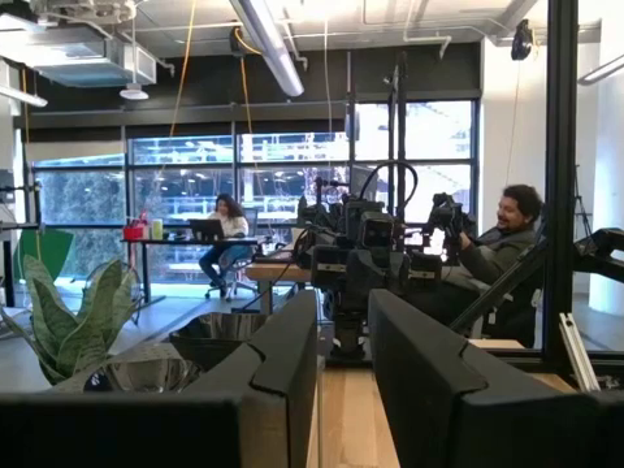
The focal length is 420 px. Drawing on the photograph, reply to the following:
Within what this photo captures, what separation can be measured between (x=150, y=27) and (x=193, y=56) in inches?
22.63

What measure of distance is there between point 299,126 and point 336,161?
19.36 inches

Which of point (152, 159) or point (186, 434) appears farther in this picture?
point (152, 159)

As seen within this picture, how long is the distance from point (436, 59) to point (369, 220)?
370.4 centimetres

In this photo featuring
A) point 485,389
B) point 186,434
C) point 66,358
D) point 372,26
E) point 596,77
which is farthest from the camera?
point 372,26

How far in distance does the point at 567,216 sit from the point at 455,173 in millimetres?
3310

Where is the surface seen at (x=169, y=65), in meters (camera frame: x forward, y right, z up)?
(4.230, -1.437, 1.698)

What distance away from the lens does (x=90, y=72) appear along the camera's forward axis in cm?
395.3

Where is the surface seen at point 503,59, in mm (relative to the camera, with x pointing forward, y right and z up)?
(3651, 1659, 1512)

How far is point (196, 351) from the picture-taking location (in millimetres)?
378

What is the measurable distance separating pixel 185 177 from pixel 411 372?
4.452 meters

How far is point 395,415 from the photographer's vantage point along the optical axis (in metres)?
0.084

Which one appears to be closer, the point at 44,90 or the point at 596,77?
the point at 596,77

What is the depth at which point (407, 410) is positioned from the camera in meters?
0.078

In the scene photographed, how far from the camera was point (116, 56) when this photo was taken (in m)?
3.698

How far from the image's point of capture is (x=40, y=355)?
433 mm

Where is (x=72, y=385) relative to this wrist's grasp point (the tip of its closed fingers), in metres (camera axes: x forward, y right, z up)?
(0.312, -0.253, -0.134)

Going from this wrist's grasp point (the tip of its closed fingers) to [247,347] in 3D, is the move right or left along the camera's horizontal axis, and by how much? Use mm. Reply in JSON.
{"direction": "left", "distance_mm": 20}

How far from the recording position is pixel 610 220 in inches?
120.21

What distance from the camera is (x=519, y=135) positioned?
11.984 ft

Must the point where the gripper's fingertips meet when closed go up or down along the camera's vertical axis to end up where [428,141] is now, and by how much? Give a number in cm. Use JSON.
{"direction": "up", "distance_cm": 86.9}

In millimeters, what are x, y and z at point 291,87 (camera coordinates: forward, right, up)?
(3832, -183, 1327)

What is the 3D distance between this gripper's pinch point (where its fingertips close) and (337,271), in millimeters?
503

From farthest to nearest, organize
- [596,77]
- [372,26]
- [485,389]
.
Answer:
1. [372,26]
2. [596,77]
3. [485,389]

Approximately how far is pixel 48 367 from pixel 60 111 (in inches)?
189.39

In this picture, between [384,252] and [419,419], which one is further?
[384,252]

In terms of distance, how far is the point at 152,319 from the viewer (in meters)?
3.721
